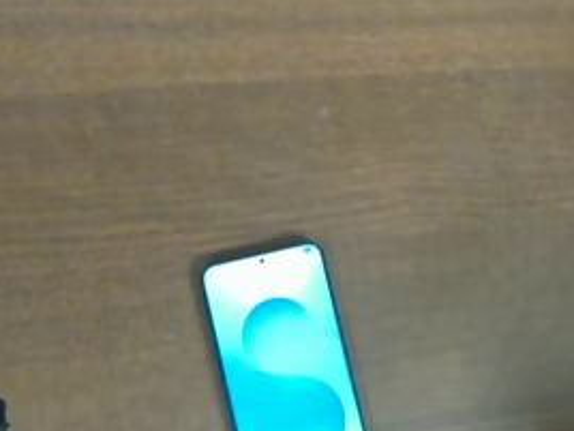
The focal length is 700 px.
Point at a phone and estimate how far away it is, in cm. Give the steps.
Position in the image: (266, 286)
Edges: (228, 398), (349, 370)
Apparent size = sqrt((349 - 228)**2 + (398 - 370)**2) = 124 px
Physical size ~ 7.3 cm
Depth = focal length * physical size / apparent size = 700 * 7.3 / 124 = 41.2 cm
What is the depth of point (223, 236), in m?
0.422
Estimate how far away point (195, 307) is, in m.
0.412
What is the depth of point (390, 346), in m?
0.438
